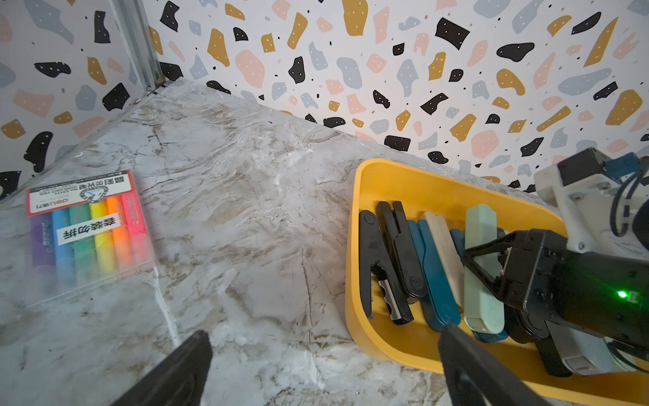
Prompt: Find the depth of the rainbow-striped pen packet near [88, 235]. A rough figure will do.
Response: Maybe 232 millimeters.

Prompt: Order the mint green pruning pliers near [483, 294] and the surface at [500, 188] by distance to the camera: which is closest?
Response: The nearer one is the mint green pruning pliers near [483, 294].

Prompt: I'd like the distance from the camera to the surface at [255, 185]. A rough figure will do.
Response: Somewhere near 339 millimeters.

Prompt: Please report the distance between the lens and the surface at [520, 274]. A rough figure will do.
Response: Around 194 millimeters.

Prompt: From the camera, how far is the surface at [332, 26]? A rough figure will do.
Response: 367 millimeters or so.

Prompt: The surface at [510, 134]: how much farther than the surface at [391, 13]? A rough figure will do.
Response: 105 millimeters.

